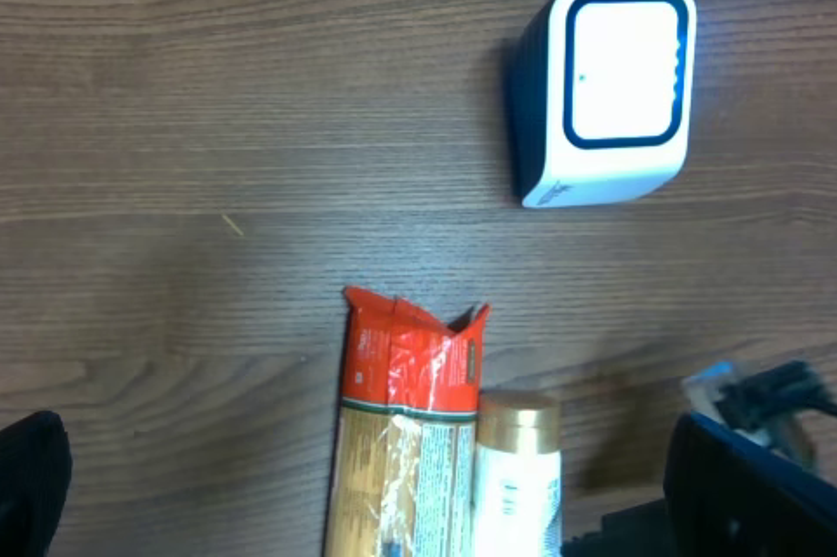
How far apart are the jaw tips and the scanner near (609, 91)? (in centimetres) approximately 29 centimetres
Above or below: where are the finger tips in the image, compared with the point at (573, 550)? above
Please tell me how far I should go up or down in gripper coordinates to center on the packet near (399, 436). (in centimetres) down by 16 centimetres
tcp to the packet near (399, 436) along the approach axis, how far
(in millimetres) approximately 165 millimetres
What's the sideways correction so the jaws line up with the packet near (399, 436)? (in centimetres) right by 2 centimetres
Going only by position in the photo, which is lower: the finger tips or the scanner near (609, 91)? the finger tips
